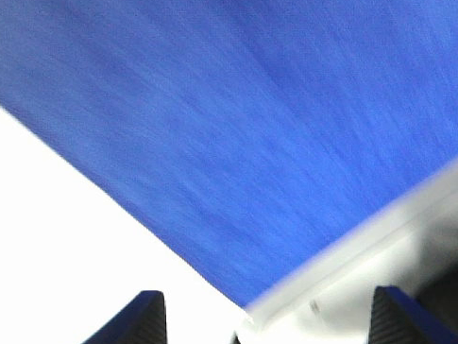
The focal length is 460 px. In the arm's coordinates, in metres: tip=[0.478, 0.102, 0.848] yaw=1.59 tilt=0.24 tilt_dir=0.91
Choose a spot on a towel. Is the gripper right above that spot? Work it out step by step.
Towel: at (250, 126)
Going straight down, the gripper lands at: (219, 147)
Error right in the picture ~ 0.015 m
Error up in the picture ~ 0.010 m
Picture right, in the arm's axes = (cos(yaw), sin(yaw)) = (cos(1.59), sin(1.59)) = (-0.019, 1.000)
Picture up, in the arm's axes = (-sin(yaw), cos(yaw)) = (-1.000, -0.019)
Move = error right * picture right + error up * picture up = 0.015 * (-0.019, 1.000) + 0.010 * (-1.000, -0.019) = (-0.010, 0.015) m
Target = tip + move = (0.478, 0.102) + (-0.010, 0.015) = (0.468, 0.117) m
Distance to move = sqrt((-0.010)**2 + 0.015**2) = 0.018 m
Lined up (within 0.02 m)? 0.018 < 0.02, so yes
